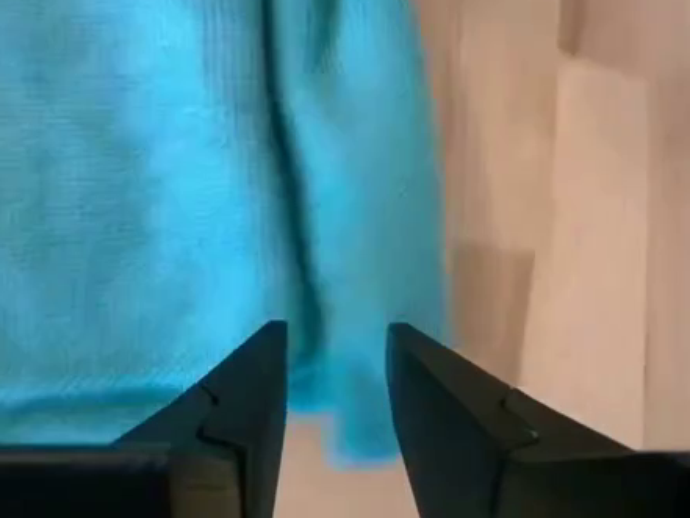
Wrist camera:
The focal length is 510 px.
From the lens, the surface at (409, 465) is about 9.3 cm away.
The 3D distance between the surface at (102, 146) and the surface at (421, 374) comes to 8.9 cm.
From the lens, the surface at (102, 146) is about 11.5 cm away.
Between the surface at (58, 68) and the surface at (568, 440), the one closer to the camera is the surface at (568, 440).
